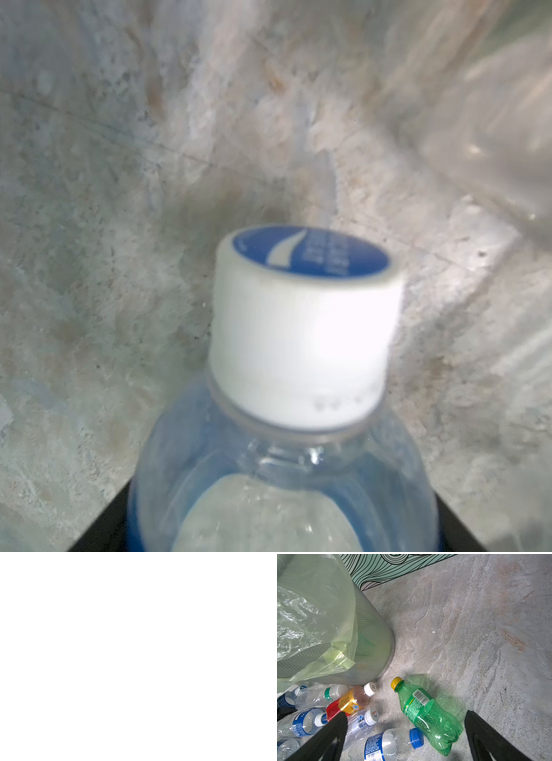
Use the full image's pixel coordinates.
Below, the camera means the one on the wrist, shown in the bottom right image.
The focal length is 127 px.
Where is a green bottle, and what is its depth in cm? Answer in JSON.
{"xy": [428, 716], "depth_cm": 23.1}
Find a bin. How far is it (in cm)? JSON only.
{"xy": [372, 636], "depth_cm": 28.1}
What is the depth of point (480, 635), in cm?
29.8
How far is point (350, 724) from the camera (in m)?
0.297
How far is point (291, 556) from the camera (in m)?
0.129
